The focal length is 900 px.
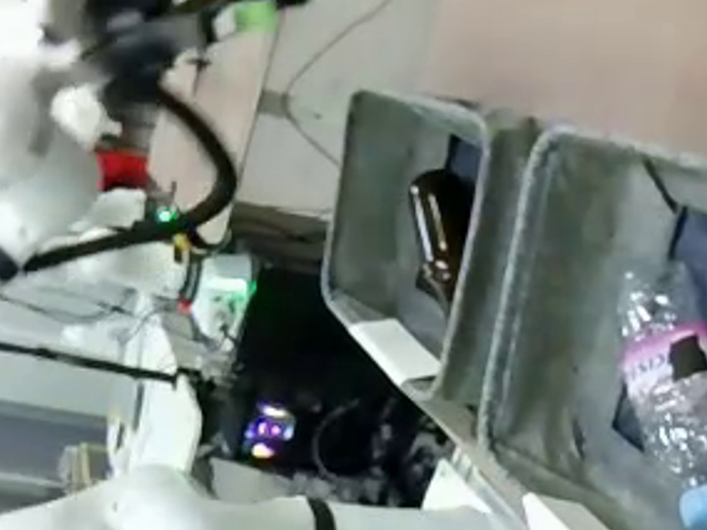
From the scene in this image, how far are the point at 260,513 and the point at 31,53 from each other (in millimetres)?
478

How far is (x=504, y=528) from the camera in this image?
2.950 feet

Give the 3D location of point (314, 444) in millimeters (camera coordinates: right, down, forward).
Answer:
(-108, 508, 2545)

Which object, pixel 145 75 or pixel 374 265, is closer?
pixel 145 75

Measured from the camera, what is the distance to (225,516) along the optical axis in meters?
0.828

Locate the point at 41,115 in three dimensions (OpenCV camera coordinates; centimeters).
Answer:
(-26.1, -13.2, 73.2)

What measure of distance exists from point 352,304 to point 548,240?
0.347 meters

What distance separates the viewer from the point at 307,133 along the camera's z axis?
2.141 meters

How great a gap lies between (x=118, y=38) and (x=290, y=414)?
6.021 ft

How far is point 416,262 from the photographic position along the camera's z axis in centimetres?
91.4

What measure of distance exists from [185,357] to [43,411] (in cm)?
288.5

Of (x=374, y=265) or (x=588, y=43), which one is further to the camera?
(x=374, y=265)

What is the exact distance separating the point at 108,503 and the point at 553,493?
0.445m

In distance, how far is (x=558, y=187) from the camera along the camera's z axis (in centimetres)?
56.2

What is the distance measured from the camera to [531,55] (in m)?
0.806

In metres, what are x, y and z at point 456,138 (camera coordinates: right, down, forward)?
(0.098, -0.121, 0.853)

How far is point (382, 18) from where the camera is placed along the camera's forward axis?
214.9cm

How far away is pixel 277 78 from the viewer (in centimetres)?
205.6

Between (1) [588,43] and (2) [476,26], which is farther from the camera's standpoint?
(2) [476,26]

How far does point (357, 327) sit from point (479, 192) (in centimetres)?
24.1

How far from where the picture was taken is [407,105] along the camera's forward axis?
82.4cm
